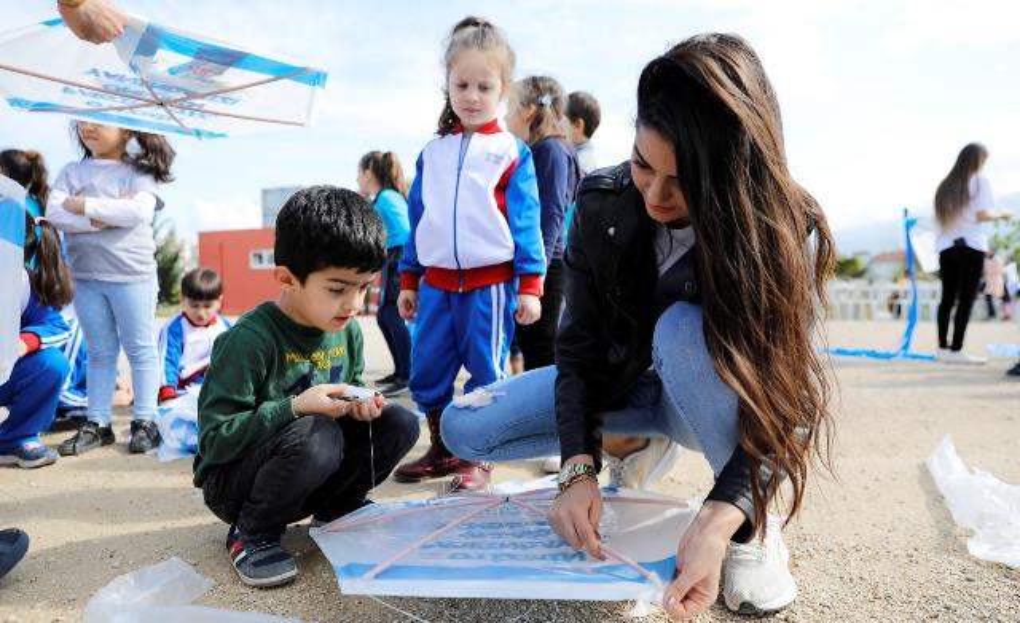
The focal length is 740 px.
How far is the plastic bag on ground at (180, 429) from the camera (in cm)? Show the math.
Endpoints: (185, 393), (183, 458)
True size: about 23.8 cm
Size in the image = sqrt((185 - 183)^2 + (458 - 393)^2) = 65 px
Depth = focal length * true size / size in the image = 740 * 23.8 / 65 = 271.0 cm
